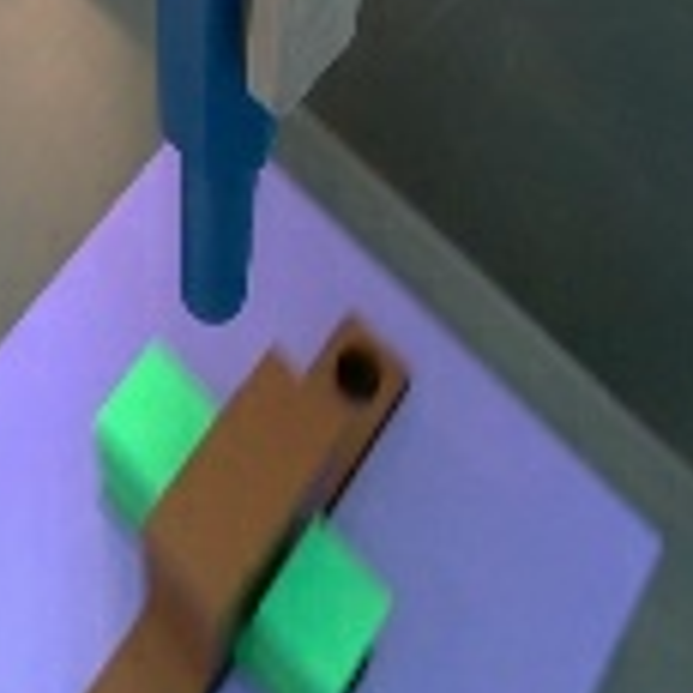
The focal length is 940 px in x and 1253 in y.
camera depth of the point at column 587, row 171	0.422 m
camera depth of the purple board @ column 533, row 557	0.376 m
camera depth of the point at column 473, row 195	0.459 m
